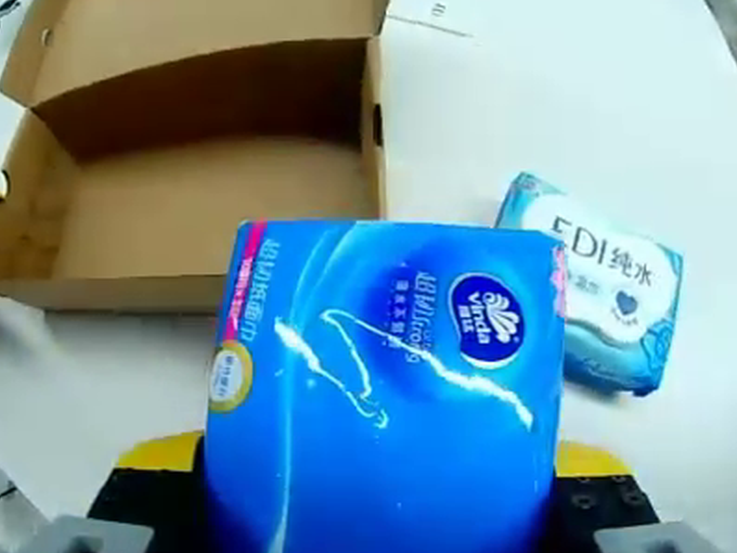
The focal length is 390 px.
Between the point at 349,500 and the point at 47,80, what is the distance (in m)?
0.36

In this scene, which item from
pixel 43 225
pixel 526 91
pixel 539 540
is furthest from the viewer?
pixel 526 91

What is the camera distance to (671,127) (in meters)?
0.30

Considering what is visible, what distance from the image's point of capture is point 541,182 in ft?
0.72

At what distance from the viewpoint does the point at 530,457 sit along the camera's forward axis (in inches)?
2.80

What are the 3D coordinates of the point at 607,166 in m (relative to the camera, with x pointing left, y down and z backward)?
(-0.208, -0.094, -0.283)

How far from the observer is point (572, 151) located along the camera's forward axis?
28.7cm

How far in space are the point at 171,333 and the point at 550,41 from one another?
0.45m

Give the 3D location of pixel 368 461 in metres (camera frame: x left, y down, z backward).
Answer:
(0.000, 0.037, -0.071)

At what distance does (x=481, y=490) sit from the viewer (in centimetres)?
6.9

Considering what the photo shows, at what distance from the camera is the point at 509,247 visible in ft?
0.30

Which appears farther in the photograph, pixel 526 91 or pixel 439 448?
pixel 526 91

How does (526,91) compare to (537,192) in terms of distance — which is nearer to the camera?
(537,192)

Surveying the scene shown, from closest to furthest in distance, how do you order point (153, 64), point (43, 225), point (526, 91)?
point (153, 64) → point (43, 225) → point (526, 91)

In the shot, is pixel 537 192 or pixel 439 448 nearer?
pixel 439 448

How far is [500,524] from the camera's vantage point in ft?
0.22

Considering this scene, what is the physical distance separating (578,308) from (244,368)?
0.17 meters

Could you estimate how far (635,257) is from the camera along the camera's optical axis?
0.19 m

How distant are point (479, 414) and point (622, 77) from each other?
434 mm

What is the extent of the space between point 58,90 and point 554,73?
44.3 cm

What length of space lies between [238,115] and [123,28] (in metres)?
0.12

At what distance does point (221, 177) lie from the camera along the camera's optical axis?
0.28 m

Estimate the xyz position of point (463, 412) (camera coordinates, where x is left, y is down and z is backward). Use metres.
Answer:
(-0.019, 0.028, -0.074)
